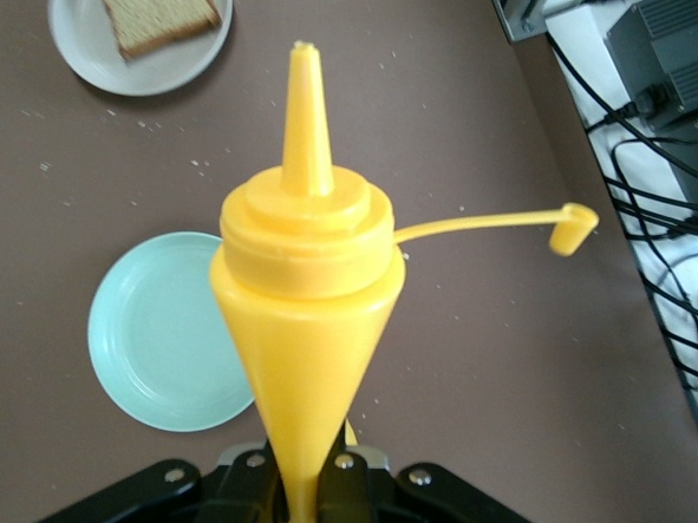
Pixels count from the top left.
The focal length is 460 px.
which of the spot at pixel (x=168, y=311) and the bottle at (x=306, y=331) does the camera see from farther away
The spot at pixel (x=168, y=311).

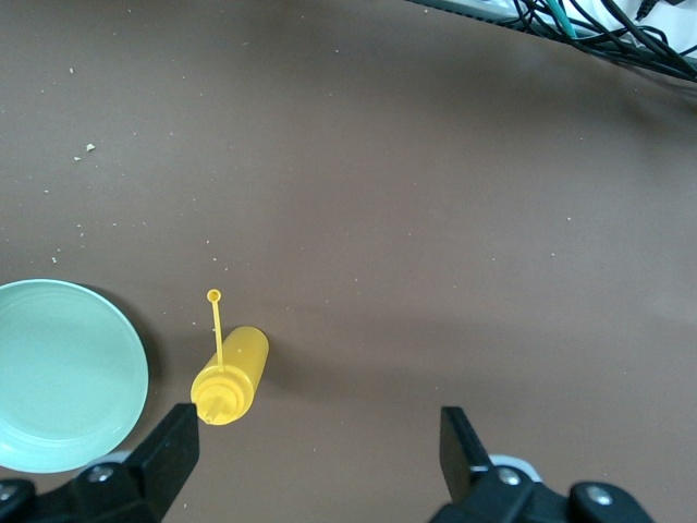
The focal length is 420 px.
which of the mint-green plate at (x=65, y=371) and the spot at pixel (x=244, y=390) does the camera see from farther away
The mint-green plate at (x=65, y=371).

